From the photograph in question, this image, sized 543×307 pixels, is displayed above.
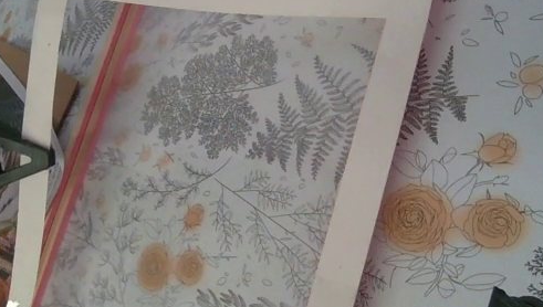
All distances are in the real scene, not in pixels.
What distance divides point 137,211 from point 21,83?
0.33m

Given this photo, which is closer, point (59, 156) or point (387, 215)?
point (387, 215)

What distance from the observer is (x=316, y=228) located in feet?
1.01

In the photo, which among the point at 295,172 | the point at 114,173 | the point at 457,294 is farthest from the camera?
the point at 114,173

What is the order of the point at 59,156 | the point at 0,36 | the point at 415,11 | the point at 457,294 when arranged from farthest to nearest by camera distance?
the point at 0,36, the point at 59,156, the point at 415,11, the point at 457,294

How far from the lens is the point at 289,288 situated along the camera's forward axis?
0.30m

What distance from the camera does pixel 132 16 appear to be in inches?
20.17

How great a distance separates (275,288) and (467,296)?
11.8cm

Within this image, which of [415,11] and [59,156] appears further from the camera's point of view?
[59,156]

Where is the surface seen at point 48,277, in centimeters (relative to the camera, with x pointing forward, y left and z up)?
(45.7, 22.3, -12.4)

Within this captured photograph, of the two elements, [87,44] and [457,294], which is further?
[87,44]

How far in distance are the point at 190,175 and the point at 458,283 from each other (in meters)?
0.22

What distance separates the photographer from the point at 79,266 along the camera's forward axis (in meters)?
0.44

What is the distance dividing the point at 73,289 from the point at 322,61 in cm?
30.8

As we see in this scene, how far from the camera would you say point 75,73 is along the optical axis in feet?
1.80

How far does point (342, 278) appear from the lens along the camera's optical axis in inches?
10.49

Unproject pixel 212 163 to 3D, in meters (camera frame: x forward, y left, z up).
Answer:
(0.377, 0.047, -0.009)

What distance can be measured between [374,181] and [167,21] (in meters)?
0.30

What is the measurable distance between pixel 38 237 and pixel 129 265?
0.275ft

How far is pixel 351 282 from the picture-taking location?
264 mm

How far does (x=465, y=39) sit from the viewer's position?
0.29m

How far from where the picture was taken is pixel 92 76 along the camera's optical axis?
524mm

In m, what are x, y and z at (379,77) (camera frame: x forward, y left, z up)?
(0.291, -0.065, 0.045)
